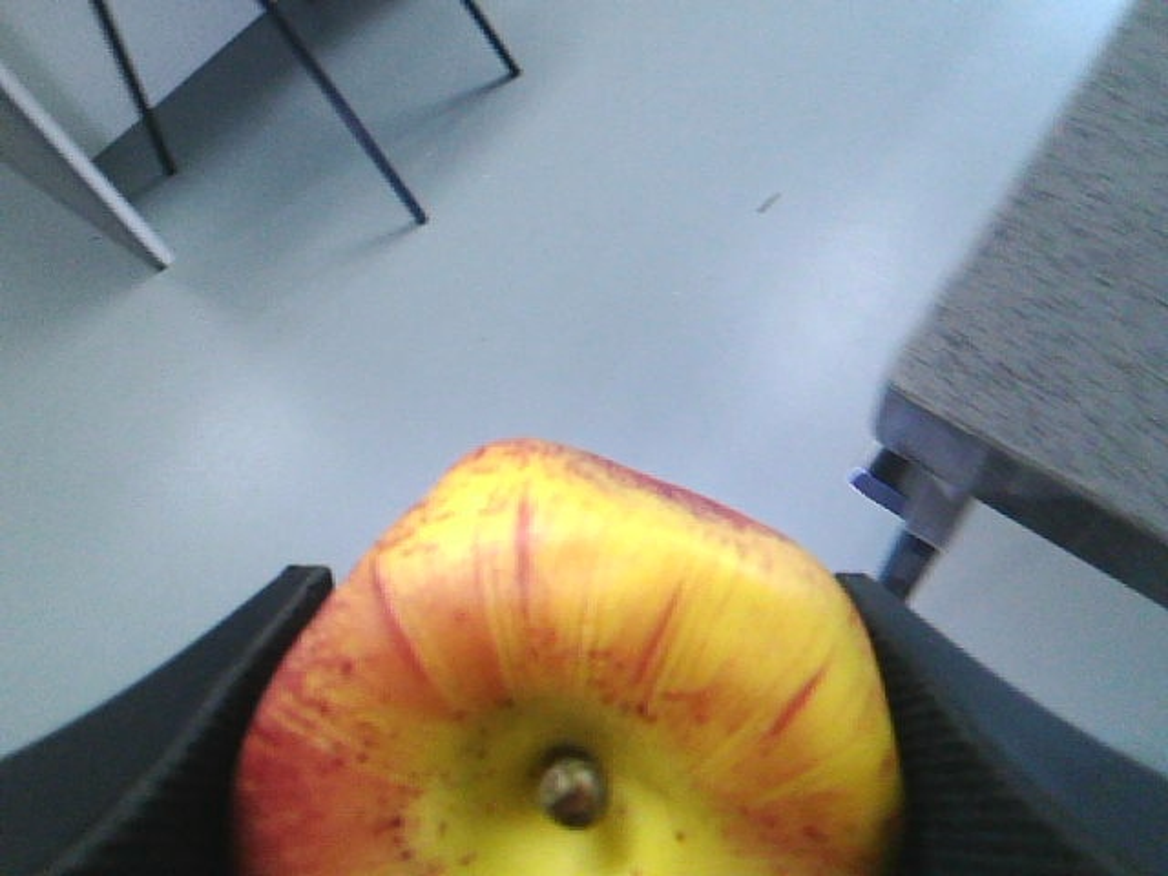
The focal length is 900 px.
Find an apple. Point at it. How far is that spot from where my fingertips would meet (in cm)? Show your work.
Where the fingertips would meet: at (583, 633), depth ≈ 12.0 cm
Apple: at (577, 670), depth ≈ 8.6 cm
Forward = object depth − fingertip depth = 8.6 − 12.0 = -3.4 cm
Right of the fingertips ≈ -0.1 cm
Down from the fingertips ≈ -0.5 cm
Distance = √(forward² + right² + down²) = √((-3.4)² + (-0.1)² + (-0.5)²) = 3.4 cm
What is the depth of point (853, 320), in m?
1.219
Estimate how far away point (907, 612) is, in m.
0.106
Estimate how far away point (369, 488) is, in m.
1.201
